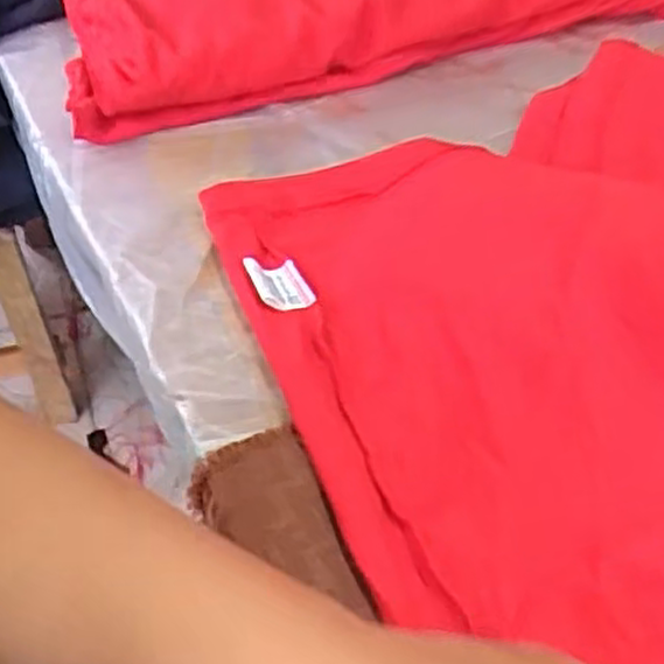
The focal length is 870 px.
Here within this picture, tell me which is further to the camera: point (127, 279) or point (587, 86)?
point (587, 86)

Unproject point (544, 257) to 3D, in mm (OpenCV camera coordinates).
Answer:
(89, -31, 387)

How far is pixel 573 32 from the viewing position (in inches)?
23.11

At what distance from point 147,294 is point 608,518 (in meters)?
0.24

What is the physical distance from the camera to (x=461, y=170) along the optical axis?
0.47 meters

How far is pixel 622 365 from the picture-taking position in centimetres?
34.2

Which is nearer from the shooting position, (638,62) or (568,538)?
(568,538)

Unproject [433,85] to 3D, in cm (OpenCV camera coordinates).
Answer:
(6.0, -14.9, 55.3)

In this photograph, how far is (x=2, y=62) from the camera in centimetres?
59.6

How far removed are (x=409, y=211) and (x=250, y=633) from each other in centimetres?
28.5

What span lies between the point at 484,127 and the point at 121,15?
230 mm

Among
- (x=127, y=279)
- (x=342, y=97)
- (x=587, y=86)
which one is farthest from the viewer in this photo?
(x=342, y=97)

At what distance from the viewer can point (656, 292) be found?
35.3cm

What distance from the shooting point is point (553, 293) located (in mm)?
375

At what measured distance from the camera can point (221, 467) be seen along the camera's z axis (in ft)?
1.18

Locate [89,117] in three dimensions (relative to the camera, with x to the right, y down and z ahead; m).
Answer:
(-0.147, -0.127, 0.517)

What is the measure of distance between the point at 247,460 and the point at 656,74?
29.3 cm

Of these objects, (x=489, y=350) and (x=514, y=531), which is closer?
(x=514, y=531)

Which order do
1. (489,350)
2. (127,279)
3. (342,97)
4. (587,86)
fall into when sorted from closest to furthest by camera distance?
(489,350)
(127,279)
(587,86)
(342,97)

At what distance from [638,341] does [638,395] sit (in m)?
0.02

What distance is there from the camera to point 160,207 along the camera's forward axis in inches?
18.81

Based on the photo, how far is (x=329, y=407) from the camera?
0.37 m

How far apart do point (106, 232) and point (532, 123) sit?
0.24 meters
